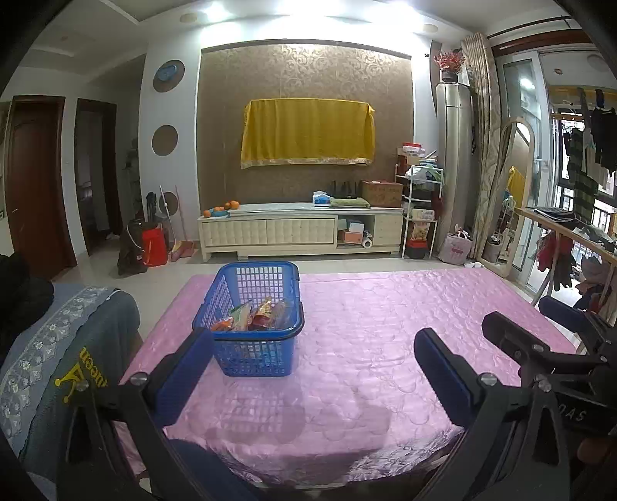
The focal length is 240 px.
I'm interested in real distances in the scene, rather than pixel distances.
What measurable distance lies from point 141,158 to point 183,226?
877 mm

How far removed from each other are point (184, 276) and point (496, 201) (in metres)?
2.866

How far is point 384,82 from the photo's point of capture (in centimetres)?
172.0

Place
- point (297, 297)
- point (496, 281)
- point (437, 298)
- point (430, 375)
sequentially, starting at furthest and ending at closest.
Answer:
1. point (496, 281)
2. point (437, 298)
3. point (297, 297)
4. point (430, 375)

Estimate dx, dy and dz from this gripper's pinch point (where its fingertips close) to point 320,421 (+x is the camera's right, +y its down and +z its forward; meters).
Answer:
(0.012, 0.220, 0.177)

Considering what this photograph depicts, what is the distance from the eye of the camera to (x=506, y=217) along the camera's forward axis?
2.063 meters

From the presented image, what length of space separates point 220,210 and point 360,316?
159.7cm

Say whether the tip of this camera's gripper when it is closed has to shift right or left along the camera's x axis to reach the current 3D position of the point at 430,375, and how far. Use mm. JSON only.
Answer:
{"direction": "right", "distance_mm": 52}

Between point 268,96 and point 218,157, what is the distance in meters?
0.720

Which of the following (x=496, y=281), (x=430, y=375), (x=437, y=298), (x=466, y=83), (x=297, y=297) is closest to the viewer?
(x=430, y=375)

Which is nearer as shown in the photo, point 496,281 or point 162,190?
point 496,281

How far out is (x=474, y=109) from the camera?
1525 millimetres

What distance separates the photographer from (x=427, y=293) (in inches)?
26.05

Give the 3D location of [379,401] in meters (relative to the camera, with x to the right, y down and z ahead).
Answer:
(0.113, 0.243, 0.337)

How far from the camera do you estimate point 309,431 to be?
0.290 meters

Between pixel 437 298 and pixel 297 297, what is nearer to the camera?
pixel 297 297

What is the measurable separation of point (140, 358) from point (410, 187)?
6.535 ft

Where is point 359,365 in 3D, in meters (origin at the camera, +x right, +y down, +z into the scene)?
(0.091, 0.207, 0.418)

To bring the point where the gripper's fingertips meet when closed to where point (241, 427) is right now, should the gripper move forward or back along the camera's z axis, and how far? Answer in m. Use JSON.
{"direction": "forward", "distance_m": 0.155}

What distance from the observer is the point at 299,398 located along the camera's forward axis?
349mm

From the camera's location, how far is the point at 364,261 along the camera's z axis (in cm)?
192.7

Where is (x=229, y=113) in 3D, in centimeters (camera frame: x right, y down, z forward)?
(-74.4, -130.5, 173.8)

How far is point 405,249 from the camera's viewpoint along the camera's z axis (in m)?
2.001

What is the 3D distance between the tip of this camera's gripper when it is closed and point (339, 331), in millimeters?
410

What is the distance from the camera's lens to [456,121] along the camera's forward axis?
154.2cm

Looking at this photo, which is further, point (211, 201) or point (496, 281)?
point (211, 201)

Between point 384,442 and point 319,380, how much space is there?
166 millimetres
